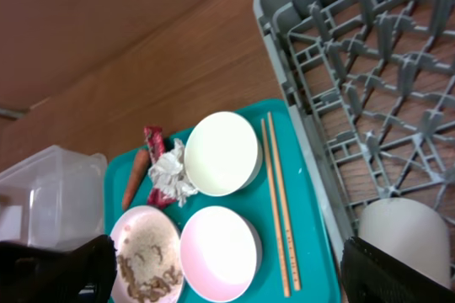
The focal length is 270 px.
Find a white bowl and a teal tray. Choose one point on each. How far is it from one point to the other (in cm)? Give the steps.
White bowl: at (223, 150), depth ≈ 39.4 cm
Teal tray: at (249, 202), depth ≈ 39.5 cm
Offset in the image plane ≈ 8.4 cm
Depth offset = 39.5 − 39.4 = 0.1 cm
Total distance = √(offset in the image plane² + depth offset²) = √(8.4² + 0.1²) = 8.4 cm
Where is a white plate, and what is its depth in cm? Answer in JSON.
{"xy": [144, 228], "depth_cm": 48.1}
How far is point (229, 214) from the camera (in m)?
0.36
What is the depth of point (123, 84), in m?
0.60
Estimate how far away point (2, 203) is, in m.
0.24
